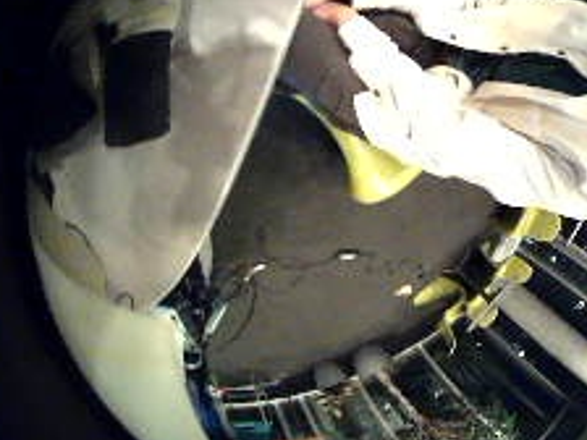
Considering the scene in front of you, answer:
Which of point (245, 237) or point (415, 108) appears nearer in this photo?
point (415, 108)

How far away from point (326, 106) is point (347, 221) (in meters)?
0.968

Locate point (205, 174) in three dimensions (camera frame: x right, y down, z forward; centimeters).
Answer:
(-8.7, -3.9, 19.3)

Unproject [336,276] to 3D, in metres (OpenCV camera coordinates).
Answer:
(0.300, 0.430, 1.484)

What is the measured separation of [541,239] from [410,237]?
1.811 m

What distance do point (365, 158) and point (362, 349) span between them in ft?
9.785

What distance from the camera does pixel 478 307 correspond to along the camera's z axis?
1.913 m

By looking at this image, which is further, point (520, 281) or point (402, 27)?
point (520, 281)

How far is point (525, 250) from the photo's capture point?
65.94 inches

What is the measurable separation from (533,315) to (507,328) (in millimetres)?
1217

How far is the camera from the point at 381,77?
0.227 meters

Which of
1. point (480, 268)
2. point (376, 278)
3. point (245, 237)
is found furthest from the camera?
point (480, 268)

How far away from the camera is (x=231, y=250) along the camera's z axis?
1198 millimetres

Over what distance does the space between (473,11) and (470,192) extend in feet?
5.637

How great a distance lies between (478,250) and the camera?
1896 mm

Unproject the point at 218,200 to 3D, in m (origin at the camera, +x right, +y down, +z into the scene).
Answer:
(-0.077, -0.017, 0.209)

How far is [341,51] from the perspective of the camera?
0.767 ft

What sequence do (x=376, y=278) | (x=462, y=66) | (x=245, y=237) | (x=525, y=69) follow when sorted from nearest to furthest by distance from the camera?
(x=525, y=69) < (x=462, y=66) < (x=245, y=237) < (x=376, y=278)

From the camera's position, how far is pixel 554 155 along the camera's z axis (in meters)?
0.096

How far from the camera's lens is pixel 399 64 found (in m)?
0.207

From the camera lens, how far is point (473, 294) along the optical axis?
1.951m

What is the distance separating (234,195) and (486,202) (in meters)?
2.288
